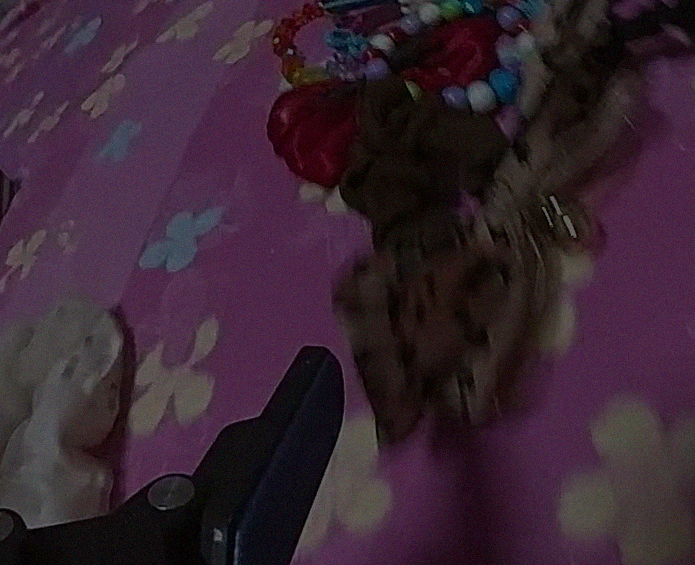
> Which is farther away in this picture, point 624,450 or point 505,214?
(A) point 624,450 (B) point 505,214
B
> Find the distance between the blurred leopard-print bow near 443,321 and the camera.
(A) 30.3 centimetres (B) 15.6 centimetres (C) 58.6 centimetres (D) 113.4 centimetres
B
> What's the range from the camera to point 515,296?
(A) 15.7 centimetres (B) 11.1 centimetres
A
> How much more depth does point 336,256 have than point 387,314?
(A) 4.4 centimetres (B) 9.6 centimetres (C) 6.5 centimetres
C
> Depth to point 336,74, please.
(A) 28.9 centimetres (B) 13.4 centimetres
A
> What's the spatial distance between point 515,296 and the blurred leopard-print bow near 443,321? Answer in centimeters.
1.9 centimetres
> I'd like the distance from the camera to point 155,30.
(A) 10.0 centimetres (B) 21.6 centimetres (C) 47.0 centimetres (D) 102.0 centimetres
C
